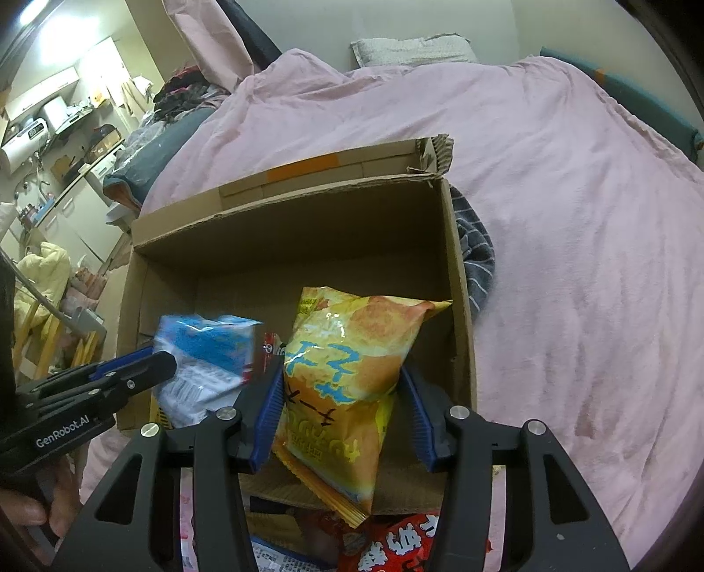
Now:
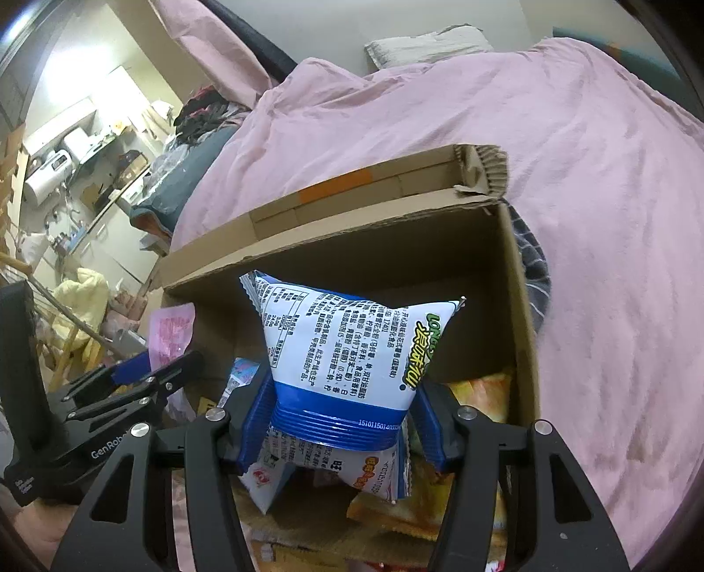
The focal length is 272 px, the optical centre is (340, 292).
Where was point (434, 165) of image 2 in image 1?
[396, 156]
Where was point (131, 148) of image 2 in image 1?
[107, 122]
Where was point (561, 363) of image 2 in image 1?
[505, 339]
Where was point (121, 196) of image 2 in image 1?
[91, 170]
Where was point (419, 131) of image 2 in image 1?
[389, 127]
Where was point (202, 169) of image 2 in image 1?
[177, 145]
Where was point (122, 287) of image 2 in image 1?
[83, 264]
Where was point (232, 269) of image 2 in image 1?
[202, 227]
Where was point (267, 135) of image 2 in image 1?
[243, 119]
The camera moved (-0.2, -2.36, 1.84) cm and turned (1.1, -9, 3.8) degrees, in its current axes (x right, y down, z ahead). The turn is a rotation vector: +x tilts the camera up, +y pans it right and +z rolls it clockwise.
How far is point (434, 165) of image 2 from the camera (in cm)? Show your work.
Match in image 1: (396, 156)
Lens distortion: too large to triangulate
Estimated depth ≈ 25.8 cm
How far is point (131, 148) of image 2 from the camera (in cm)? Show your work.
Match in image 1: (107, 122)
Lens distortion: too large to triangulate
Estimated depth ≈ 192.8 cm
